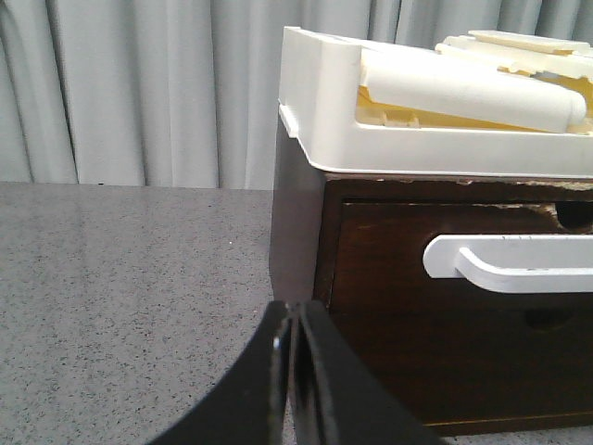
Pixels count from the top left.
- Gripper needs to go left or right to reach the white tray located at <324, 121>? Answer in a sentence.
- The white tray located at <324, 121> is positioned to the gripper's right.
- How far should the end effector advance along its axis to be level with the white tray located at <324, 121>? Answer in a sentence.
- To be level with the white tray located at <324, 121>, the gripper must still advance 17 centimetres.
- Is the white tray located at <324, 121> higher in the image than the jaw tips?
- Yes.
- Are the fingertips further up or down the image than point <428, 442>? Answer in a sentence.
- The fingertips are further up in the image.
